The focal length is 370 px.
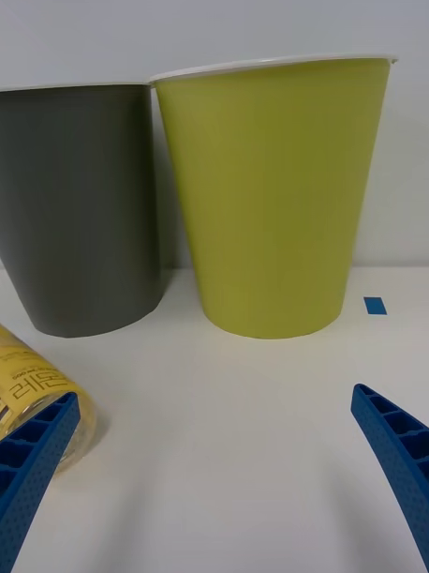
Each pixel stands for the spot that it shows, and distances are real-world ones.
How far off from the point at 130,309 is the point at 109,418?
13.9cm

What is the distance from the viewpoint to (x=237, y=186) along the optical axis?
0.285 m

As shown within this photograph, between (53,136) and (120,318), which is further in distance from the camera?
(120,318)

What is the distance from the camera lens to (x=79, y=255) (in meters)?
0.342

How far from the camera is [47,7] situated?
0.412 m

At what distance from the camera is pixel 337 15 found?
1.219 feet

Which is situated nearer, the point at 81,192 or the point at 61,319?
the point at 81,192

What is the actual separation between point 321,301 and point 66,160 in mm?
253

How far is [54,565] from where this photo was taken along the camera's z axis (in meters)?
0.188

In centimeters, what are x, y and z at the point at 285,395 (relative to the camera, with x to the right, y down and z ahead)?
(5.6, 8.6, 28.7)

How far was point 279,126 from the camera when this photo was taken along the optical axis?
255 mm

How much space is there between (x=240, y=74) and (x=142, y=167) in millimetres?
143

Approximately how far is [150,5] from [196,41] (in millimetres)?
60

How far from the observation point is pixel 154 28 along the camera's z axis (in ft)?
1.326

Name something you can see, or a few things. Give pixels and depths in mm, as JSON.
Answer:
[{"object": "light green bin", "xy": [274, 199], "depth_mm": 284}]

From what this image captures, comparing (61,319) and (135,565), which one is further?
(61,319)

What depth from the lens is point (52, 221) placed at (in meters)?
0.321

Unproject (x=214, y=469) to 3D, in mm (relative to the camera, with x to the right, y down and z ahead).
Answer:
(0, 117, 232)
